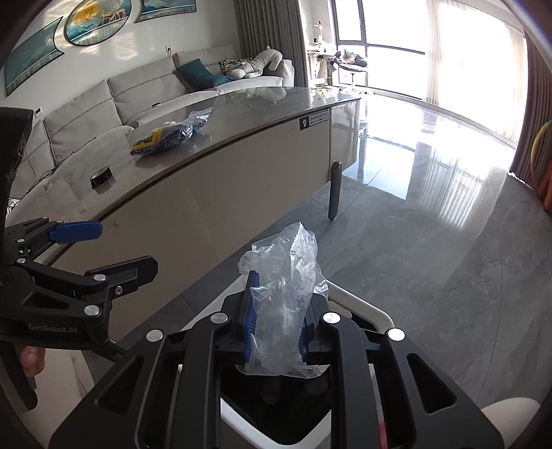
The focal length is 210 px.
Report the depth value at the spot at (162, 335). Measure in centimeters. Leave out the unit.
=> 6.2
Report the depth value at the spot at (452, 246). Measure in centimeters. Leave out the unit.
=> 56.6
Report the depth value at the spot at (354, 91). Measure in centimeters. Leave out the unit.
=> 269.8
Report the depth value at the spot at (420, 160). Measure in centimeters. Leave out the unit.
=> 105.5
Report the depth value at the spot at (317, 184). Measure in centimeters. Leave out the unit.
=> 57.7
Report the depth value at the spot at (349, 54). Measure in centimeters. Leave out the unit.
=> 234.5
